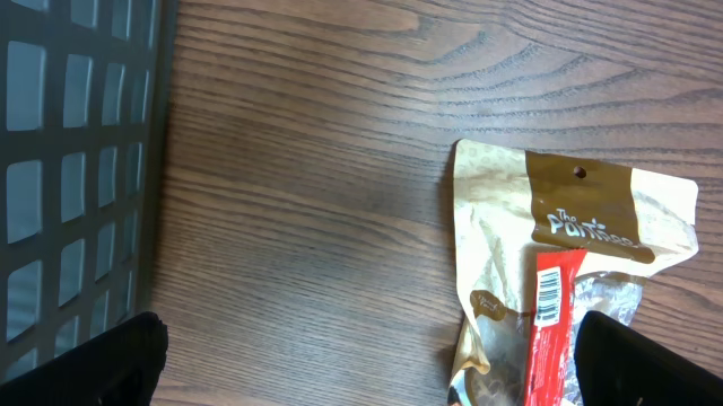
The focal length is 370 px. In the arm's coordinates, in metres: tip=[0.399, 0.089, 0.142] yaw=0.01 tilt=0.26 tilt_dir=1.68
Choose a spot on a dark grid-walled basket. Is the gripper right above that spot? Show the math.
Dark grid-walled basket: at (84, 46)
Spot straight below the gripper: (367, 210)
Error right in the image ≈ -0.105 m
Error up in the image ≈ 0.082 m
Image right, in the arm's axes = (cos(yaw), sin(yaw)) = (cos(0.01), sin(0.01)) = (1.000, 0.010)
Image up, in the arm's axes = (-sin(yaw), cos(yaw)) = (-0.010, 1.000)
Move = error right × image right + error up × image up = -0.105 × (1.000, 0.010) + 0.082 × (-0.010, 1.000) = (-0.106, 0.081) m
Goal = tip + move = (0.399, 0.089) + (-0.106, 0.081) = (0.293, 0.170) m
Length of the move = √((-0.106)² + 0.081²) = 0.133 m
Lined up (within 0.02 m)? 0.133 ≥ 0.02, so no
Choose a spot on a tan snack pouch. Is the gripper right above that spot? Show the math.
Tan snack pouch: at (540, 202)
Spot straight below the gripper: (367, 210)
Error right in the image ≈ 0.102 m
Error up in the image ≈ 0.012 m
Image right, in the arm's axes = (cos(yaw), sin(yaw)) = (cos(0.01), sin(0.01)) = (1.000, 0.010)
Image up, in the arm's axes = (-sin(yaw), cos(yaw)) = (-0.010, 1.000)
Move = error right × image right + error up × image up = 0.102 × (1.000, 0.010) + 0.012 × (-0.010, 1.000) = (0.102, 0.013) m
Goal = tip + move = (0.399, 0.089) + (0.102, 0.013) = (0.501, 0.102) m
Length of the move = √(0.102² + 0.013²) = 0.103 m
Lined up (within 0.02 m)? 0.103 ≥ 0.02, so no
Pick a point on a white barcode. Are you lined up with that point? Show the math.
White barcode: at (548, 276)
Spot straight below the gripper: (367, 210)
Error right in the image ≈ 0.101 m
Error up in the image ≈ -0.025 m
Image right, in the arm's axes = (cos(yaw), sin(yaw)) = (cos(0.01), sin(0.01)) = (1.000, 0.010)
Image up, in the arm's axes = (-sin(yaw), cos(yaw)) = (-0.010, 1.000)
Move = error right × image right + error up × image up = 0.101 × (1.000, 0.010) + (-0.025) × (-0.010, 1.000) = (0.101, -0.024) m
Goal = tip + move = (0.399, 0.089) + (0.101, -0.024) = (0.500, 0.065) m
Length of the move = √(0.101² + (-0.024)²) = 0.104 m
Lined up (within 0.02 m)? 0.104 ≥ 0.02, so no
